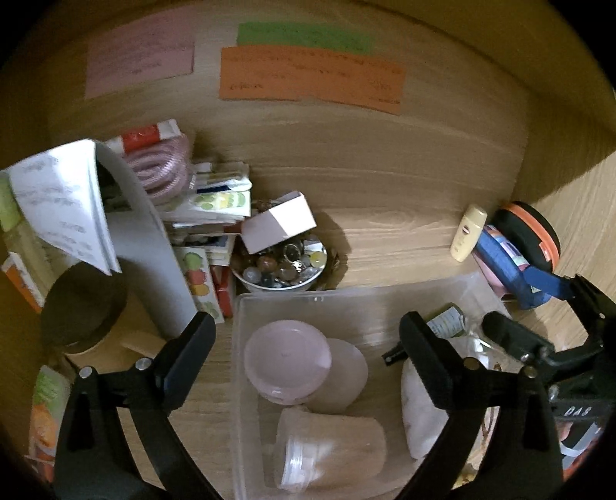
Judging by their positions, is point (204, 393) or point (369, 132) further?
point (369, 132)

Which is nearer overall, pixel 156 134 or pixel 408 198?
pixel 156 134

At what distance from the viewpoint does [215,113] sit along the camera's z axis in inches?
8.03

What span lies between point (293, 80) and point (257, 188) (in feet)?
0.43

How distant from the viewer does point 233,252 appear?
0.23 metres

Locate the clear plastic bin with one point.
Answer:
[246,346]

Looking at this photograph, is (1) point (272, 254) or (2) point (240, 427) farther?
(1) point (272, 254)

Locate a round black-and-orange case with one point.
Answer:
(533,238)

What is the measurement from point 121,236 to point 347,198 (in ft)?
0.83

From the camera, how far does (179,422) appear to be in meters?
0.14

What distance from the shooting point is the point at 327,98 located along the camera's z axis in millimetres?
216

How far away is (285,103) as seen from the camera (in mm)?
213

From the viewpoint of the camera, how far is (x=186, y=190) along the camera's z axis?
0.17 m

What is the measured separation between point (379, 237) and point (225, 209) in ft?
0.80

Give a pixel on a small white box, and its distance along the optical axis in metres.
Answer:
[279, 225], 0.220 metres

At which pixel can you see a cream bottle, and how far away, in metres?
(468, 234), 0.326 metres

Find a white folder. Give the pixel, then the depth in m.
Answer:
[150, 246], 0.142 m

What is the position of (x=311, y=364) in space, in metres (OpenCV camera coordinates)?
(0.002, 0.075, 0.141)

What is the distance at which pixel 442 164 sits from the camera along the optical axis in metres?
0.29

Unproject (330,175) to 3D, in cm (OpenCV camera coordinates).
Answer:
(2.8, -8.9, 27.4)

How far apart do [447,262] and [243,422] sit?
1.239ft

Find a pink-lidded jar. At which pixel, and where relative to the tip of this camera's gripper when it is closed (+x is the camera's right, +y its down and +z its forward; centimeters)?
(287, 363), offset (-1.3, 3.9, 0.9)

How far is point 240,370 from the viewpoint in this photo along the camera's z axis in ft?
0.44
